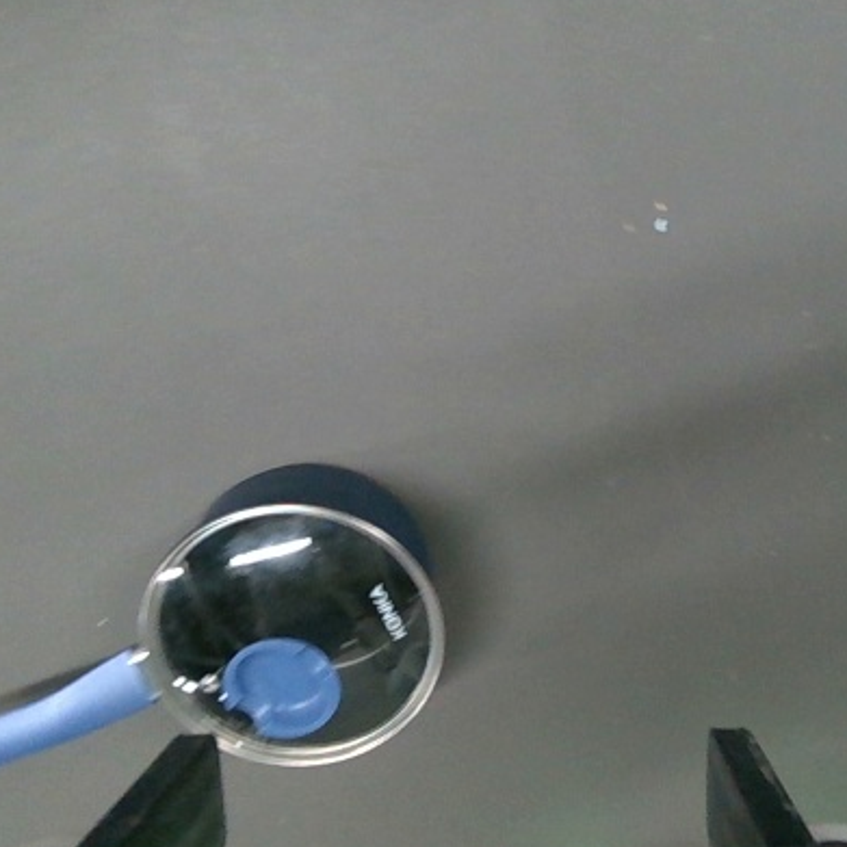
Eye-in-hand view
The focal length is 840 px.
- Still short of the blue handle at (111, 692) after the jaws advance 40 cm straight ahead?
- no
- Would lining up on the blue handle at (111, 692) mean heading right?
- no
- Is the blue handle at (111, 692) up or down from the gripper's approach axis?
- down
